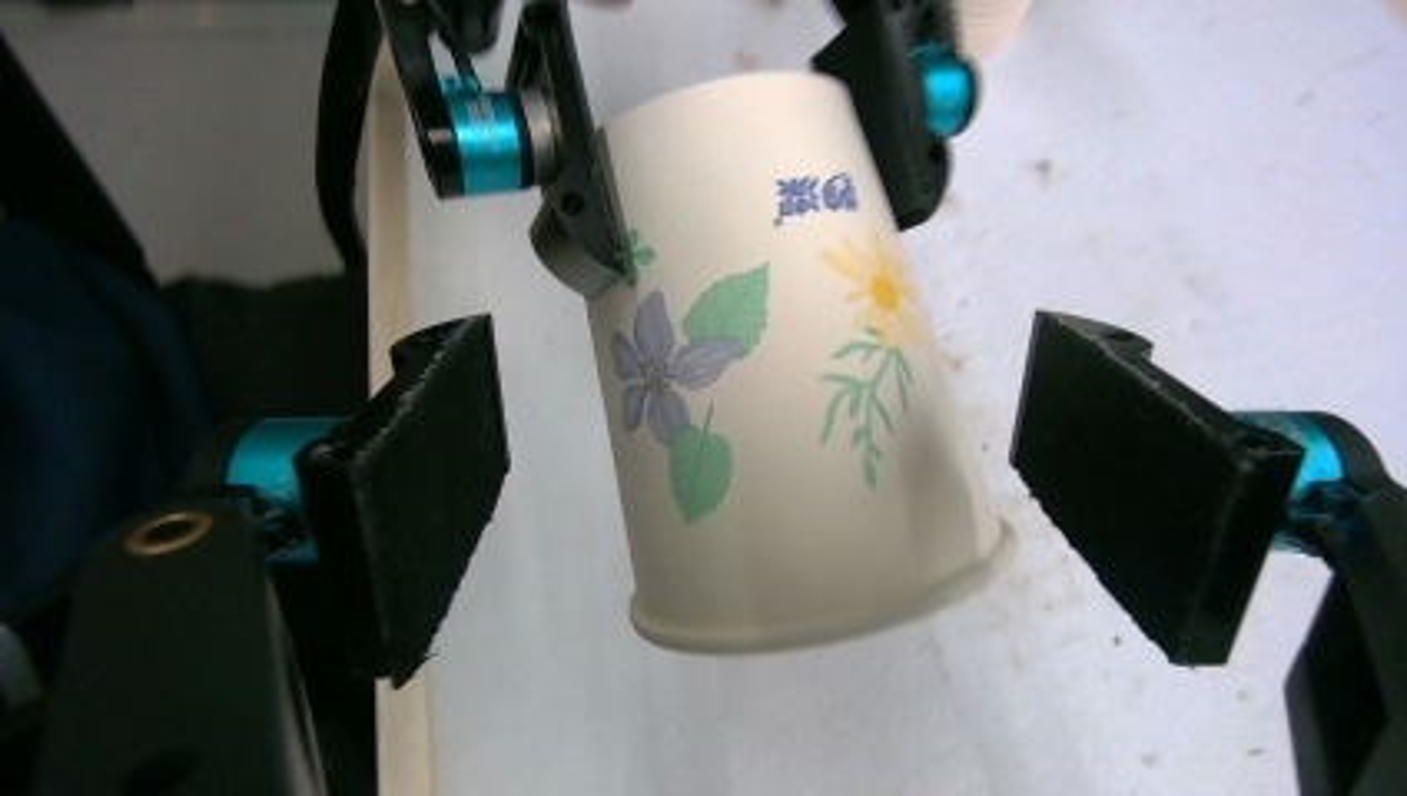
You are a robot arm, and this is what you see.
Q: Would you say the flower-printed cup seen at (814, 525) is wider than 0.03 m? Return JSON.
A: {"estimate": true}
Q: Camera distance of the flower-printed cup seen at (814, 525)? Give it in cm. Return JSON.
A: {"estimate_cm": 9.8}
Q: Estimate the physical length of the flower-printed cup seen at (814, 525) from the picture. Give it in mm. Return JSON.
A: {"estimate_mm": 83}
